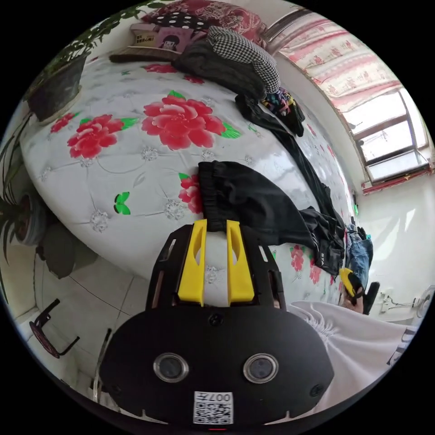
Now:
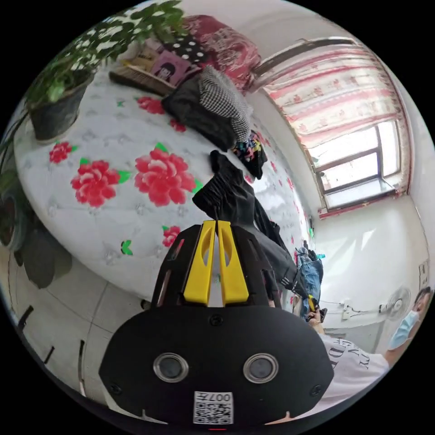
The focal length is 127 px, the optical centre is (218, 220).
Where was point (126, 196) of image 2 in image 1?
[130, 141]
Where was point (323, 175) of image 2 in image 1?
[363, 143]
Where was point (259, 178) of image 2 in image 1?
[300, 135]
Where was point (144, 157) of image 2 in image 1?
[154, 103]
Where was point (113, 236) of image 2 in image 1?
[107, 188]
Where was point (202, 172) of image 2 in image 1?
[232, 117]
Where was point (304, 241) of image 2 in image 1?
[352, 218]
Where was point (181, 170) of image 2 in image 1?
[204, 113]
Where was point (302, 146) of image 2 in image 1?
[336, 110]
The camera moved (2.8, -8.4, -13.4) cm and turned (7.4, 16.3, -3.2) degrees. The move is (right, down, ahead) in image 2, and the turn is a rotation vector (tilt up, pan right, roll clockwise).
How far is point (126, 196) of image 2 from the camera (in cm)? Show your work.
In image 1: (130, 141)
Lens distortion: too large to triangulate
Depth by eye: about 28.6 cm
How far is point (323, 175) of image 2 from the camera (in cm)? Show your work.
In image 1: (363, 143)
Lens distortion: too large to triangulate
Depth by eye: about 192.4 cm
